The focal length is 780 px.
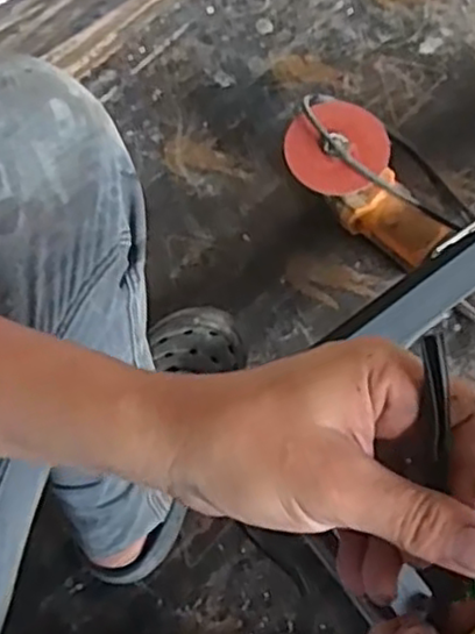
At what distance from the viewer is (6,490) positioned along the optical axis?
0.436 meters

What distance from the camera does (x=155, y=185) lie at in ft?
2.921

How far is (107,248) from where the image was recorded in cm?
43.0

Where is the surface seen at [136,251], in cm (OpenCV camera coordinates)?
(-5.7, -3.7, 46.7)

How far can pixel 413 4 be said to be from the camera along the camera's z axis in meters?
0.949

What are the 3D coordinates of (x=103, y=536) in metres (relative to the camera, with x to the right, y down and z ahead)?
(-0.111, 0.186, 0.664)

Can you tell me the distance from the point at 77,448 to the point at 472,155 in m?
0.717

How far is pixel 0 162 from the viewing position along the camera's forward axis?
1.237 ft

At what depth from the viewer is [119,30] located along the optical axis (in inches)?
37.84

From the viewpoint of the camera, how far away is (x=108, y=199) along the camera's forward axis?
1.397ft

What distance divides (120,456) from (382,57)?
779mm

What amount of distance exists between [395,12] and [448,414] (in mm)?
802

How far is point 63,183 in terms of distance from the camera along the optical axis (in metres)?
0.392

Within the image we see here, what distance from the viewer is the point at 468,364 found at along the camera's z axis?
796 millimetres

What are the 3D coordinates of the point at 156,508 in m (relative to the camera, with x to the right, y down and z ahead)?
(-0.068, 0.166, 0.672)
